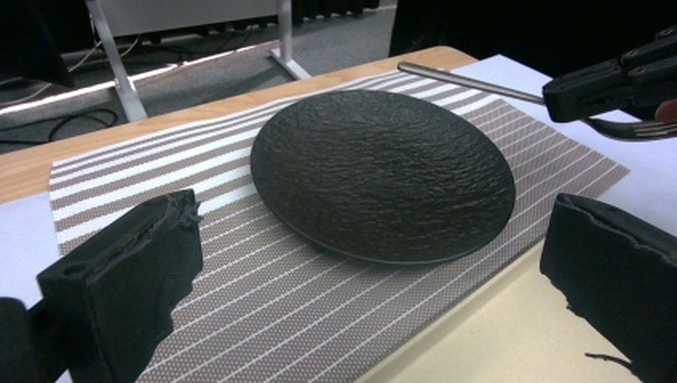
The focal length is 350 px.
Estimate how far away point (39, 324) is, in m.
0.06
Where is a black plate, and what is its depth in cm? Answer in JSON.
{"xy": [382, 176], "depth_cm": 28.6}
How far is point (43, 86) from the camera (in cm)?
147.3
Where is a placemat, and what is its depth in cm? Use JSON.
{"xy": [294, 315], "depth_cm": 20.4}
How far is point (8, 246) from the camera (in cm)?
22.3
